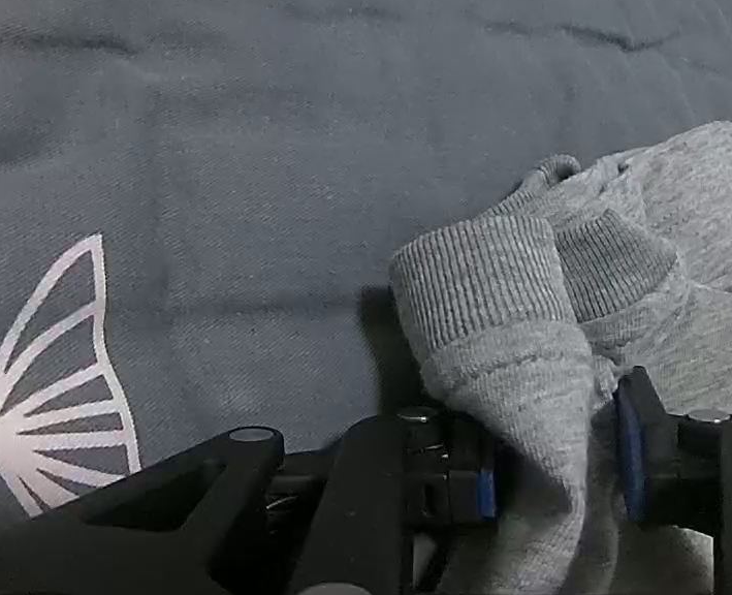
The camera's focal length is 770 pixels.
From the viewpoint of this photo, point (382, 329) is 13.3 cm away.
Seen from the camera, point (330, 363) lies at a depth of 12.5 cm.
Seen from the camera, point (700, 149) lies at a depth of 17.4 cm.
A straight line from point (362, 286) to point (700, 149) would be 9.6 cm long.
In camera coordinates, point (362, 286) has a depth of 13.4 cm.
The distance from point (382, 329) to point (505, 404) is 2.9 cm.
The 3D distance between point (330, 363) and point (8, 366) comes to 5.2 cm.
The distance from the camera to point (659, 449) comes out to 9.8 cm.
